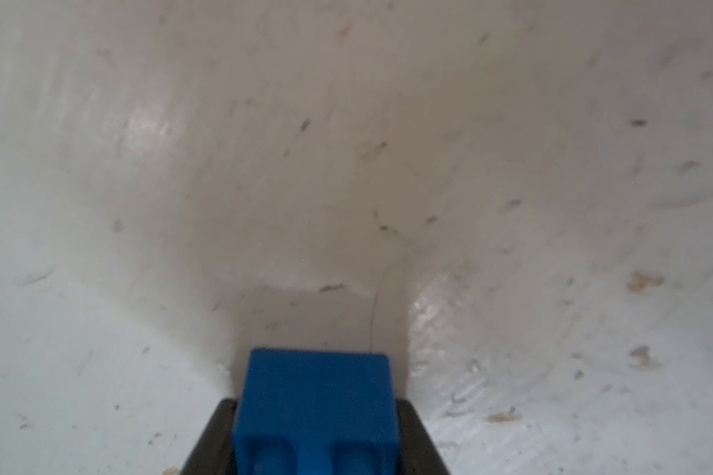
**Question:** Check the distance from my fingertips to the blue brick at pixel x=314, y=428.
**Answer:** roughly 2.2 centimeters

